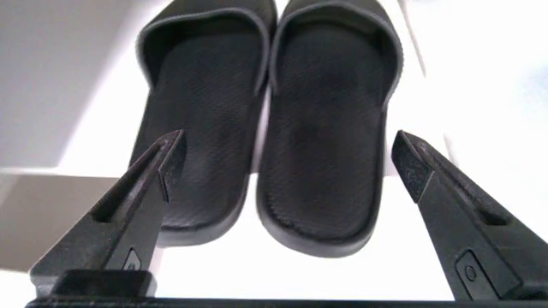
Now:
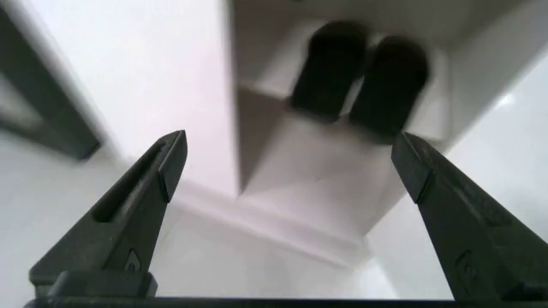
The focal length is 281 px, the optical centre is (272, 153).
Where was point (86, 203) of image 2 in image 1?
out of view
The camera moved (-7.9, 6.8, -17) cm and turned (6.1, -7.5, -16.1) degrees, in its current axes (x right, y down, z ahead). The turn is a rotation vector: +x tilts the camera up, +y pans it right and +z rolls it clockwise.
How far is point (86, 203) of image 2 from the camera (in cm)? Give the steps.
Match in image 1: out of view, so can't triangulate
Depth ≈ 55.9 cm
